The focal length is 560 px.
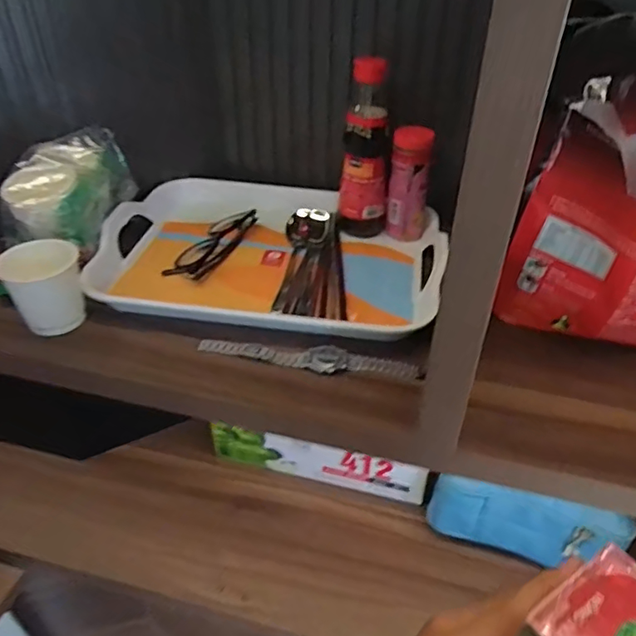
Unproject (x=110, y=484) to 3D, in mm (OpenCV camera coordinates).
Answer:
(-339, 272, 934)

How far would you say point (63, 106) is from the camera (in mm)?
571

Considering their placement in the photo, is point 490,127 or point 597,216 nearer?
point 490,127

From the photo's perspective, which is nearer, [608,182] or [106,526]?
[608,182]

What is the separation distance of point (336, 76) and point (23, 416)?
0.69m

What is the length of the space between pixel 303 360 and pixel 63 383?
8.27 inches

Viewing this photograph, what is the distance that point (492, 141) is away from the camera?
0.28 meters

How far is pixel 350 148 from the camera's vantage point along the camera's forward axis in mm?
603

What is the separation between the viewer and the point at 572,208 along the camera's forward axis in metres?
0.46

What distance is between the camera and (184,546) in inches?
35.61

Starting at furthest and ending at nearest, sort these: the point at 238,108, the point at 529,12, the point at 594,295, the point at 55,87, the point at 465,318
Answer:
1. the point at 238,108
2. the point at 55,87
3. the point at 594,295
4. the point at 465,318
5. the point at 529,12

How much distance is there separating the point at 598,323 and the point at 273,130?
1.386ft

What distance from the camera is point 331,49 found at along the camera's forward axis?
0.61 m

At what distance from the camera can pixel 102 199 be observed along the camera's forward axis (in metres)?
0.58

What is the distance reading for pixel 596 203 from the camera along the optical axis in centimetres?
44.0

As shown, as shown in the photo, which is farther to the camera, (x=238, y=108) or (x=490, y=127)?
(x=238, y=108)

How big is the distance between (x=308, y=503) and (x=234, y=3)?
69.6cm

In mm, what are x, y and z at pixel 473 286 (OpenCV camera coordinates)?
(98, -20, 345)

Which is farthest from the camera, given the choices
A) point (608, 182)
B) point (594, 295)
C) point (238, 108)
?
point (238, 108)

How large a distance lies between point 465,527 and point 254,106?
0.63 meters

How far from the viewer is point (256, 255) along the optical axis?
2.034 feet

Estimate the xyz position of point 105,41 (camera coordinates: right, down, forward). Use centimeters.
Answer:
(-24.2, -31.5, 64.4)

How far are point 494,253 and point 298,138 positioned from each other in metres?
0.41
